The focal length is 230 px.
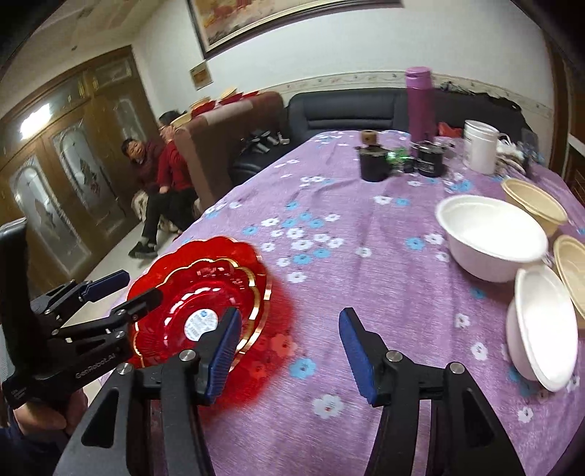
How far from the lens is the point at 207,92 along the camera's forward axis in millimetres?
1900

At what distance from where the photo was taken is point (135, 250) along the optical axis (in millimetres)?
1772

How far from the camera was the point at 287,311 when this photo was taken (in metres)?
0.233

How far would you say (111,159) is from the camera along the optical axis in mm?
2068

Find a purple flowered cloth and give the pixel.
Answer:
(347,227)

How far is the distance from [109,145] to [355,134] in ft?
10.041

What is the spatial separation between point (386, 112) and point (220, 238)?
142.1cm

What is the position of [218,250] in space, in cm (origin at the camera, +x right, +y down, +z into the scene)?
(-8.9, -0.2, 27.6)

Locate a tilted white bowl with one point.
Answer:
[544,329]

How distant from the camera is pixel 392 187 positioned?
0.357 m

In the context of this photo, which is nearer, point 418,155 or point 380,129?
point 418,155

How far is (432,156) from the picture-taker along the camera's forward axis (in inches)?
13.42

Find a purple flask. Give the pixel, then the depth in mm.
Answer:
(420, 102), 337 mm

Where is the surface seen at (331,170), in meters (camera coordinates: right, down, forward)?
(0.091, -0.175, 0.455)

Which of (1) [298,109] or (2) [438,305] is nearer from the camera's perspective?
(2) [438,305]

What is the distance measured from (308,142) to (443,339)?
2.087 ft

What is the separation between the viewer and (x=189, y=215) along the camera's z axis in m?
1.541

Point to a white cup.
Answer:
(480, 150)

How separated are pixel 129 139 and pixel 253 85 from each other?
1.244 meters

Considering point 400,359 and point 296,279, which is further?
point 296,279

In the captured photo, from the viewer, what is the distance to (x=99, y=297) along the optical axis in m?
0.159
